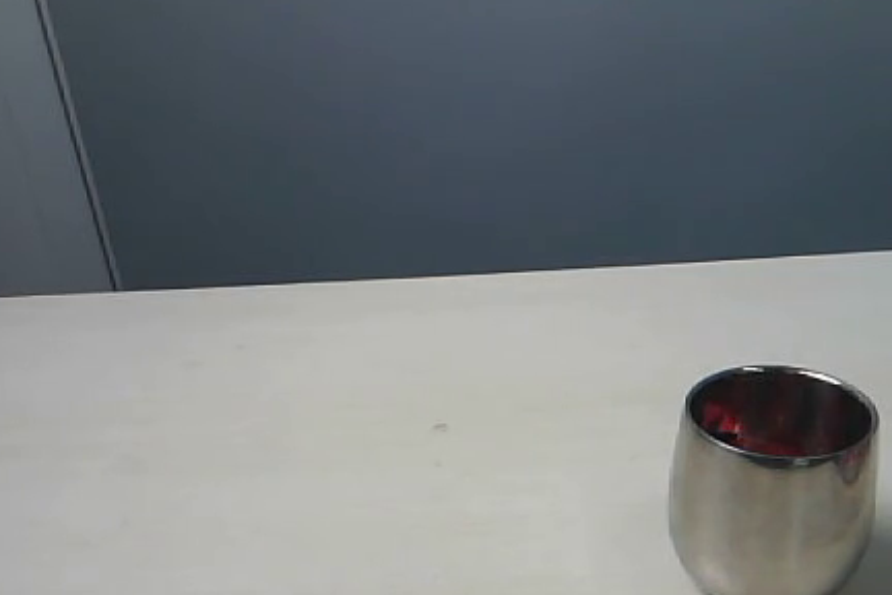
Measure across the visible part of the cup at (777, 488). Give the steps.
Physical size ≈ 7.4 cm
Edges: (672, 482), (874, 495)
Size in the image = sqrt((874 - 672)^2 + (495 - 482)^2) = 202 px
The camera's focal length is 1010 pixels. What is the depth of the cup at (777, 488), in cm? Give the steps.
Depth = focal length * physical size / size in the image = 1010 * 7.4 / 202 = 37.0 cm
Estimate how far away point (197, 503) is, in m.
0.506
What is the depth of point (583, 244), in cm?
99.8
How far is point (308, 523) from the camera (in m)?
0.485
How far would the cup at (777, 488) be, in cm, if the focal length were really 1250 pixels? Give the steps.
Depth = focal length * physical size / size in the image = 1250 * 7.4 / 202 = 45.8 cm
